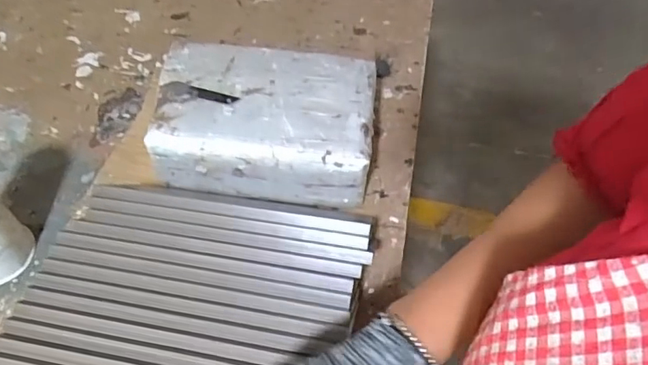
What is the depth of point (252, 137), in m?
0.615
